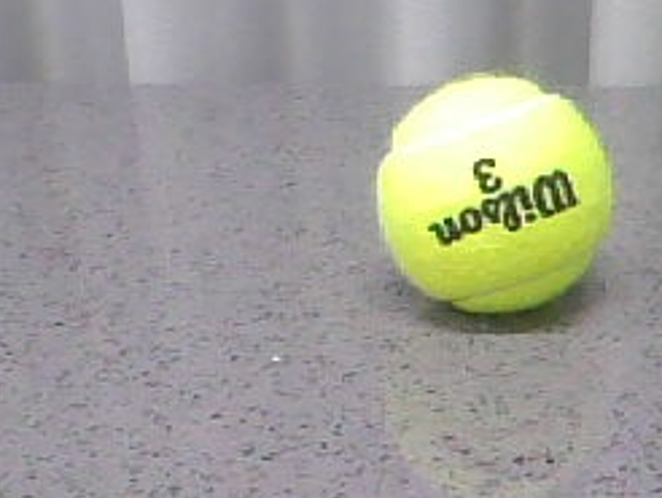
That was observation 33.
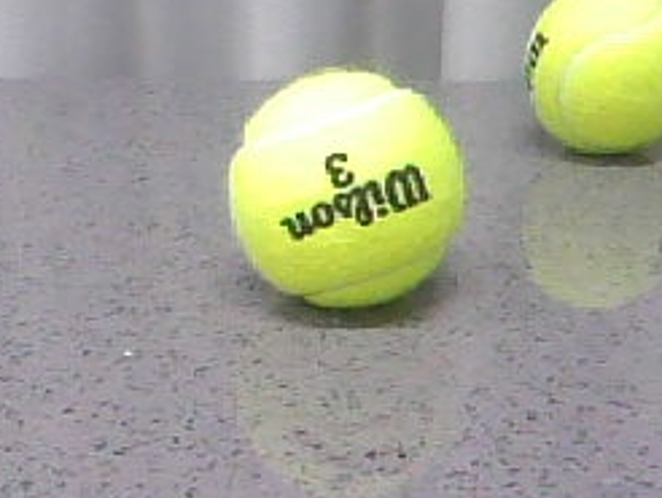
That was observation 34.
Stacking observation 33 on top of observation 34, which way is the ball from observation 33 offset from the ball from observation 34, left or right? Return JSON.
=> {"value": "right"}
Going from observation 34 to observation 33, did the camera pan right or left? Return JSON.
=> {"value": "left"}
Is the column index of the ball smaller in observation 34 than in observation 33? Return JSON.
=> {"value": "yes"}
